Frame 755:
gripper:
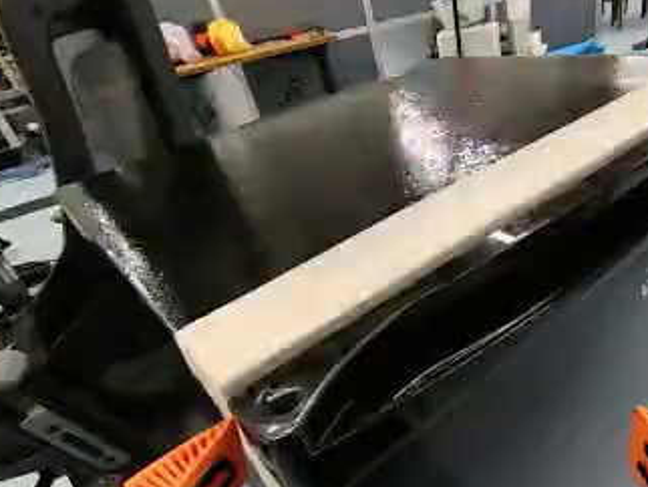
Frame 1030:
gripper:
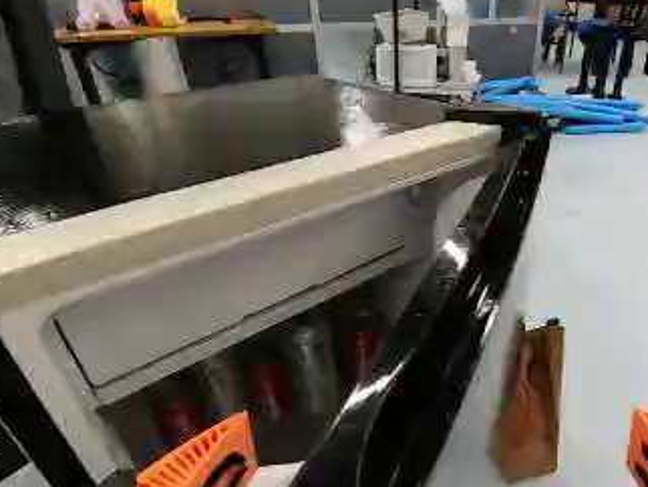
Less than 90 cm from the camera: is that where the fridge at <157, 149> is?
yes
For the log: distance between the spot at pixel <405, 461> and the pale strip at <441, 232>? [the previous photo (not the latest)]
9.5 cm
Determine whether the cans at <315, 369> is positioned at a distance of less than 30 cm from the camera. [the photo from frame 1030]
no
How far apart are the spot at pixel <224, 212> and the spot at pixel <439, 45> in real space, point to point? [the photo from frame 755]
263.4 cm
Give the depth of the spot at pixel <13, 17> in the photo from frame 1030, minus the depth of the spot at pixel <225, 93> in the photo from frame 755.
-244.6 cm
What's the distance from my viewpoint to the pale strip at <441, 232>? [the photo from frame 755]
20.0 cm
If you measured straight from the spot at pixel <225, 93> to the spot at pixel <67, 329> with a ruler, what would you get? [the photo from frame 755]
277.7 cm
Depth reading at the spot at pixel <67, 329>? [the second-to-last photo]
61.5 cm
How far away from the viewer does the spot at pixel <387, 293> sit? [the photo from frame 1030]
70.4 cm
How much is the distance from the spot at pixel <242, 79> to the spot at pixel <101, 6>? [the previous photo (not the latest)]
257.9 cm
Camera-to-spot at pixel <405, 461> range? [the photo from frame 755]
15.5 cm
